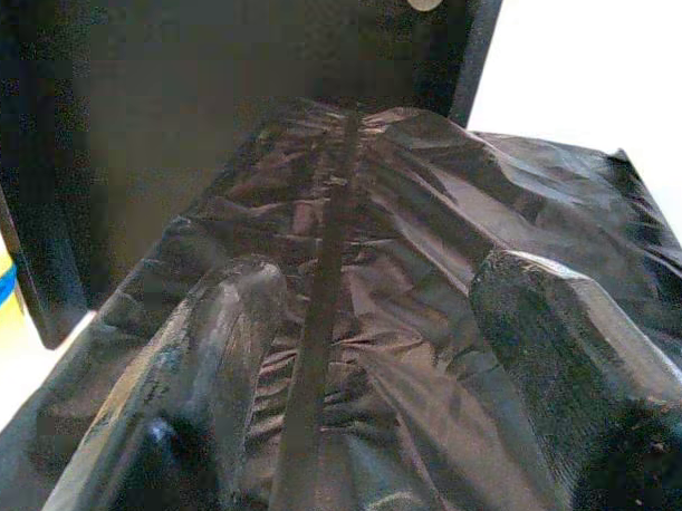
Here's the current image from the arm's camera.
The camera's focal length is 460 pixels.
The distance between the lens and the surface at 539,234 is 37cm.
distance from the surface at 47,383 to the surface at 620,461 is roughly 21cm
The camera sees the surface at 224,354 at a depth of 7cm.
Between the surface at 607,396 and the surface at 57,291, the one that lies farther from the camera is the surface at 57,291.
